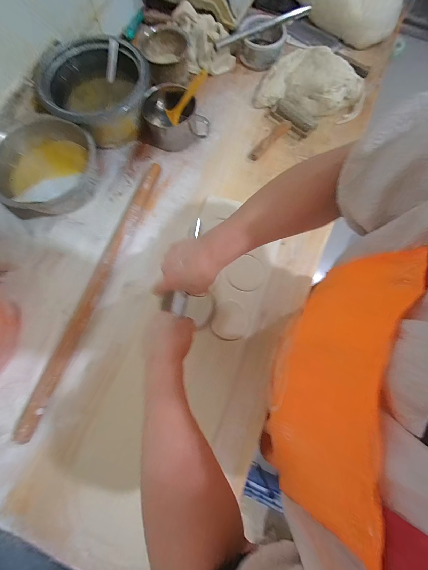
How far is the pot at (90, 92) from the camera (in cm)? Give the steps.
Edge pixels: (34, 87), (149, 87)
Physical size ~ 29.9 cm
Size in the image = 149 - 34 = 115 px
Focal length ~ 230 px
Distance from the camera = focal length * physical size / size in the image = 230 * 29.9 / 115 = 59.8 cm
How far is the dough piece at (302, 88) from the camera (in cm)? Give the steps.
Edge pixels: (269, 69), (355, 108)
Physical size ~ 26.6 cm
Size in the image = sqrt((355 - 269)**2 + (108 - 69)**2) = 94 px
Distance from the camera = focal length * physical size / size in the image = 230 * 26.6 / 94 = 65.1 cm
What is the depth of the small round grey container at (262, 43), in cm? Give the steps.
Edge pixels: (259, 13), (259, 71)
Physical size ~ 17.3 cm
Size in the image = 71 - 13 = 58 px
Distance from the camera = focal length * physical size / size in the image = 230 * 17.3 / 58 = 68.6 cm
